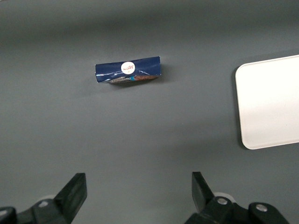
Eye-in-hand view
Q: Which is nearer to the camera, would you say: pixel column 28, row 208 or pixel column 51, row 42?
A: pixel column 51, row 42
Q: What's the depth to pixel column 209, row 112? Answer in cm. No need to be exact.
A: Depth: 50 cm.
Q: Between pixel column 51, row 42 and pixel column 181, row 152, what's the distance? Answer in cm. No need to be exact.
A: About 46 cm.
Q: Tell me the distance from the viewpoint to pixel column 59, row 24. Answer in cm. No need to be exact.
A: It's roughly 46 cm from the lens.
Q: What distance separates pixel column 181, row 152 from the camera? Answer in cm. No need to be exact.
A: Approximately 52 cm.
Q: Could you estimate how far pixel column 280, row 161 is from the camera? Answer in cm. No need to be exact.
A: 52 cm from the camera.
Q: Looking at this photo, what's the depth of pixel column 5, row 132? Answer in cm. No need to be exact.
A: Roughly 51 cm from the viewpoint.
